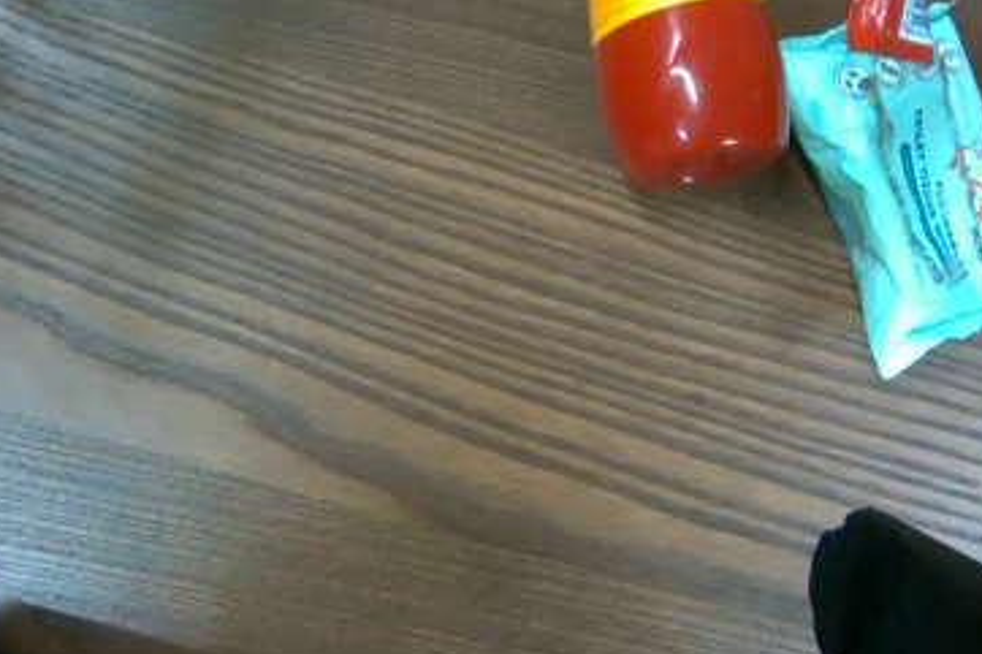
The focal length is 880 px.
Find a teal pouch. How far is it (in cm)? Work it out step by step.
Position in the image: (891, 123)
Edges: (868, 56), (965, 335)
Span in pixels = √((965 − 868)² + (335 − 56)²) = 295 px
Physical span ≈ 10.6 cm
Depth = focal length × physical span / span in pixels = 880 × 10.6 / 295 = 31.6 cm
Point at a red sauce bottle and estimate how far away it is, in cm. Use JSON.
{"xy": [687, 44], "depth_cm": 28.4}
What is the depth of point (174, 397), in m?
0.327
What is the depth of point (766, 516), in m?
0.330
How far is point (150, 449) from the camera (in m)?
0.326
